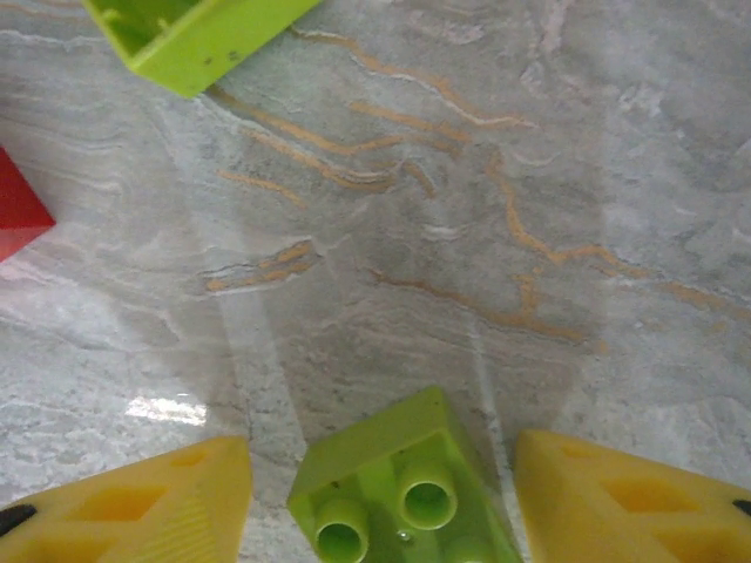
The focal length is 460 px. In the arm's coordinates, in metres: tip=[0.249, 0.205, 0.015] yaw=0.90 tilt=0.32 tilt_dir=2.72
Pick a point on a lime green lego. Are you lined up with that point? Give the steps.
Lime green lego: at (399, 487)
Spot straight below the gripper: (382, 455)
Error right in the image ~ 0.005 m
Error up in the image ~ 0.005 m (as if seen from straight overhead; perspective puts the point's pixel below the landing spot)
Image right, in the arm's axes = (cos(yaw), sin(yaw)) = (cos(0.90), sin(0.90)) = (0.622, 0.783)
Image up, in the arm's axes = (-sin(yaw), cos(yaw)) = (-0.783, 0.622)
Move = error right * image right + error up * image up = 0.005 * (0.622, 0.783) + 0.005 * (-0.783, 0.622) = (-0.001, 0.007) m
Goal = tip + move = (0.249, 0.205) + (-0.001, 0.007) = (0.248, 0.212) m
Distance to move = sqrt((-0.001)**2 + 0.007**2) = 0.007 m
Lined up (within 0.02 m)? 0.007 < 0.02, so yes
